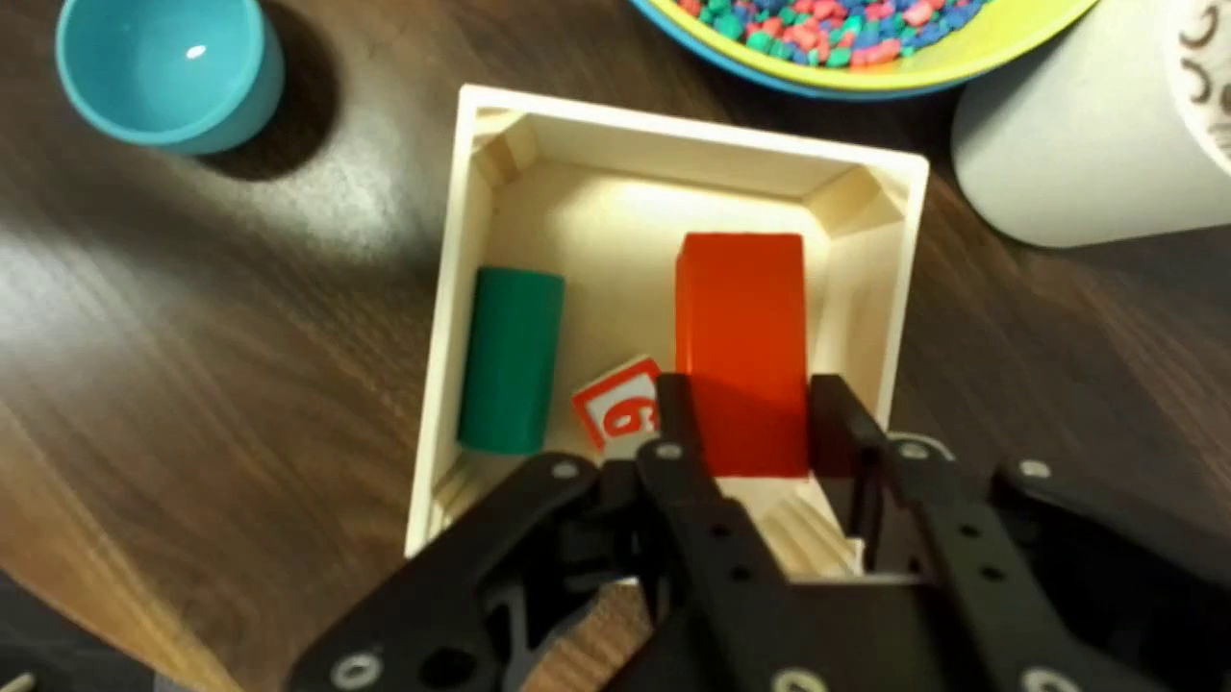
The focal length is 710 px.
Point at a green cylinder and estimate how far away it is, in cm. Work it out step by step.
Pixel: (519, 296)
Opposite edges: (499, 452), (522, 271)
Apparent size = √((522 − 499)² + (452 − 271)²) = 182 px
Physical size ≈ 5.8 cm
Distance = focal length × physical size / apparent size = 710 × 5.8 / 182 = 22.6 cm
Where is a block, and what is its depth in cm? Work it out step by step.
Pixel: (741, 318)
Opposite edges: (739, 234), (743, 476)
Apparent size = √((743 − 739)² + (476 − 234)²) = 242 px
Physical size ≈ 5.8 cm
Distance = focal length × physical size / apparent size = 710 × 5.8 / 242 = 17.0 cm
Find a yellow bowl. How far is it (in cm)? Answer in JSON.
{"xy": [985, 41], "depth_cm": 20.1}
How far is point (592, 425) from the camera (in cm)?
22.7
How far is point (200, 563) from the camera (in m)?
0.253
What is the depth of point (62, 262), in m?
0.244
